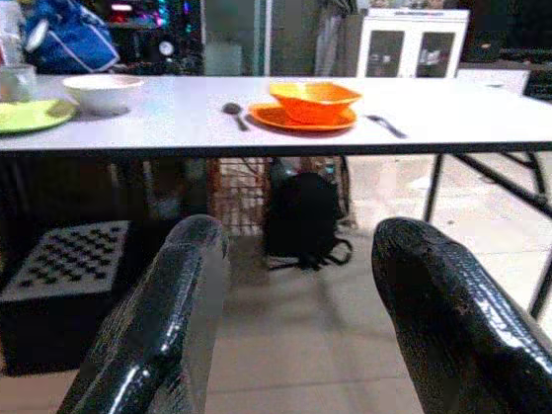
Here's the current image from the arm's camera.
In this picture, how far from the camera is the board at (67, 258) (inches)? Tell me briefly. The board at (67, 258) sits about 42.2 in away.
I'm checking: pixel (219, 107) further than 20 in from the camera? yes
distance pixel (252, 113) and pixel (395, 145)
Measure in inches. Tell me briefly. Just about 10.7 in.
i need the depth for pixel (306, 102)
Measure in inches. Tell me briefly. It's 27.0 in away.
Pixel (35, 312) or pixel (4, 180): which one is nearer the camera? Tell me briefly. That would be pixel (35, 312).
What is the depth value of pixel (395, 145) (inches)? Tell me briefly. Depth: 26.7 in.
